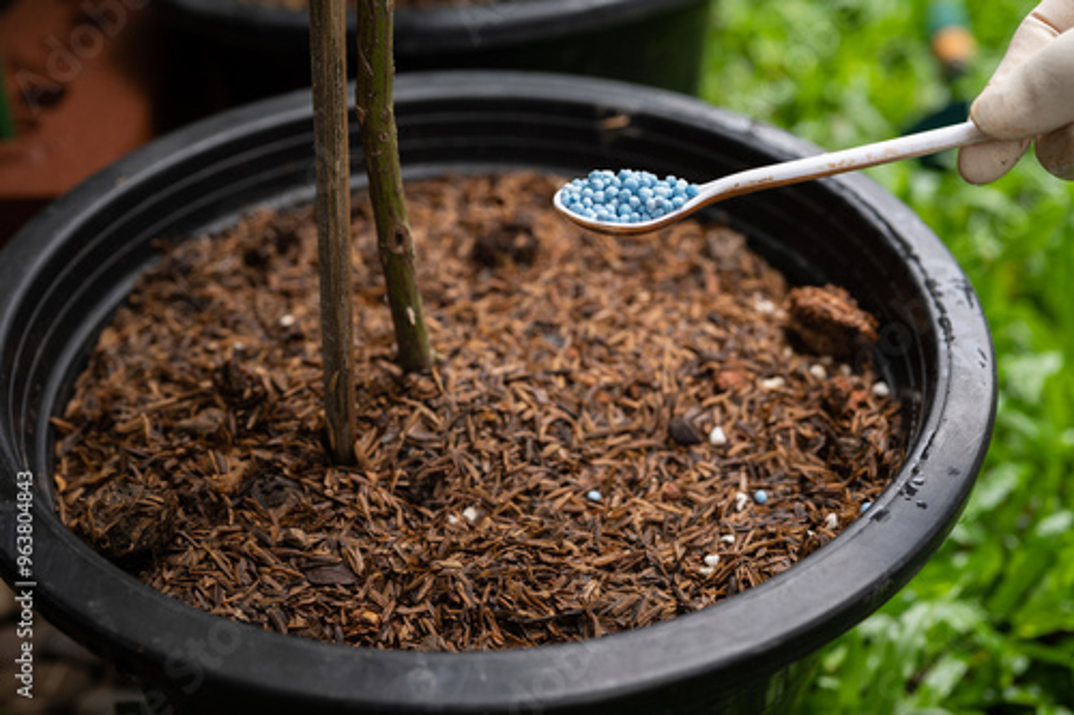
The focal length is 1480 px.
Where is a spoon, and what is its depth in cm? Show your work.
Location: (789, 177)
Edges: (578, 224), (978, 129)
Span in pixels = sqrt((978 - 578)^2 + (224 - 129)^2) = 411 px
Physical span: about 14.0 cm
Depth = focal length * physical span / span in pixels = 1480 * 14.0 / 411 = 50.4 cm
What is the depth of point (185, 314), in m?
0.650
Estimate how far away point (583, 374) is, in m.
0.617
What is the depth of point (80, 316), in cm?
62.0
